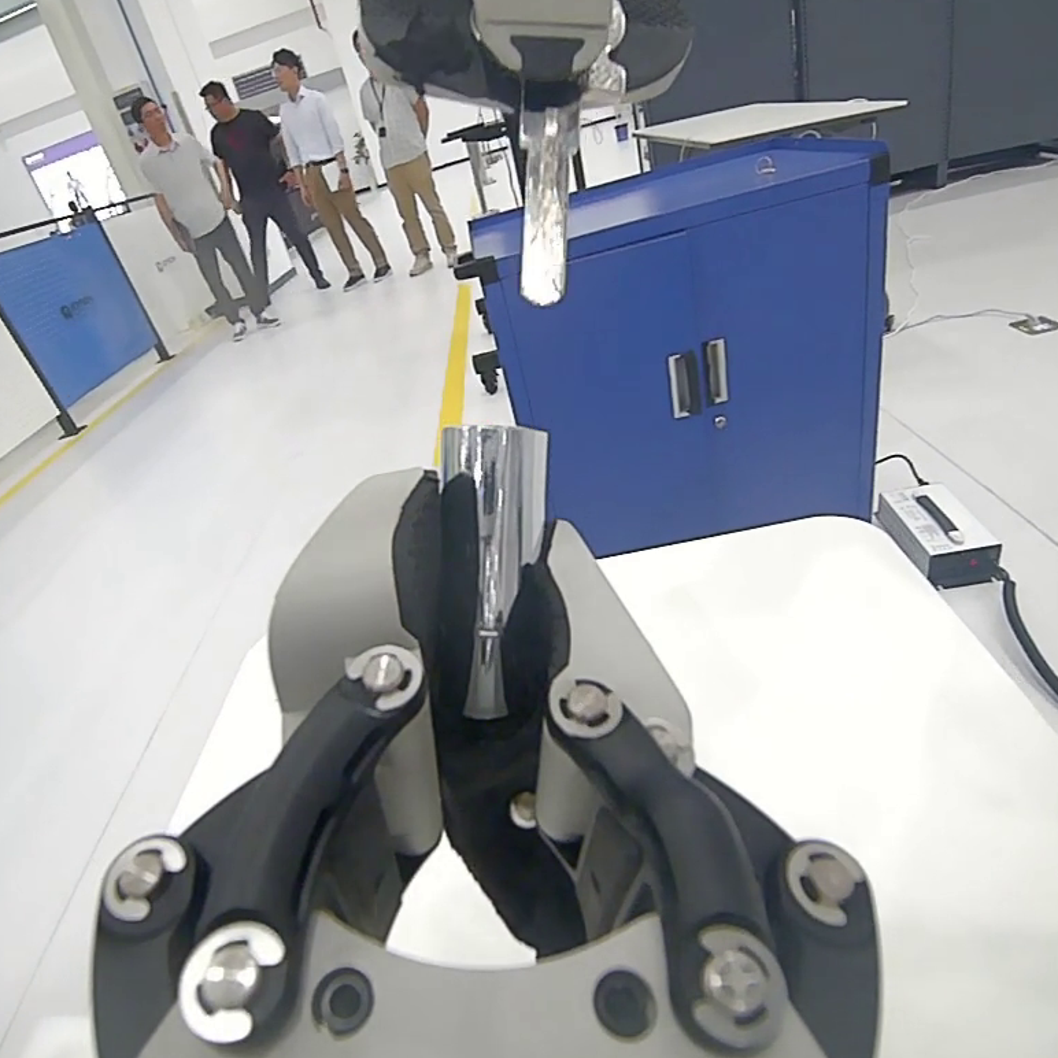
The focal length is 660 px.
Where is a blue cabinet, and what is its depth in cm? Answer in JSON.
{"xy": [695, 328], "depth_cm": 102.2}
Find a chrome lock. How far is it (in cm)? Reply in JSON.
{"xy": [489, 574], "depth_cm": 11.4}
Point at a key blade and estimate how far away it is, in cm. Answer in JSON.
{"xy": [543, 217], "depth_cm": 11.2}
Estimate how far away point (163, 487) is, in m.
2.753
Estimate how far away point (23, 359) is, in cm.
355.3
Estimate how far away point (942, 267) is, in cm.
265.0
